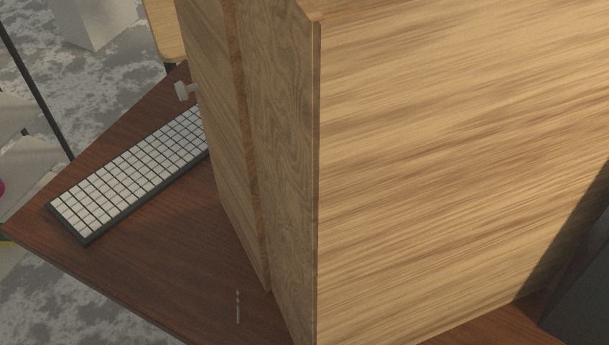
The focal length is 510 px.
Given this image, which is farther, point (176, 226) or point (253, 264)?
point (176, 226)

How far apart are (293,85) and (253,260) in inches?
20.78

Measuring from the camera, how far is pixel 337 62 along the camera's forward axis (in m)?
0.289

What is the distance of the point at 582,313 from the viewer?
0.703 m

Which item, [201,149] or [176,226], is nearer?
[176,226]

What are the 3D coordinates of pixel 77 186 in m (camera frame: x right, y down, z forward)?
(-0.420, 0.026, 0.950)

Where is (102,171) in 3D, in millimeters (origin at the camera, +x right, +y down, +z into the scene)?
(-382, -2, 973)

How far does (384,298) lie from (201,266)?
0.383 metres

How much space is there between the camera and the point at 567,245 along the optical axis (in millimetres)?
714

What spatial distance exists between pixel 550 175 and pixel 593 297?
254 mm

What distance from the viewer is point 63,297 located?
1.557m

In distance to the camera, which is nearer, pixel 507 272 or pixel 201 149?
pixel 507 272

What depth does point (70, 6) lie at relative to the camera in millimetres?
2152

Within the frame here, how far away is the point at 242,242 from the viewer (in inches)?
34.23

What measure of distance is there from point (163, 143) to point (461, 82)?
2.544 feet

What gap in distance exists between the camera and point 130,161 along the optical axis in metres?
0.988

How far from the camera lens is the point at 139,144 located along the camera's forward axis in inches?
39.96
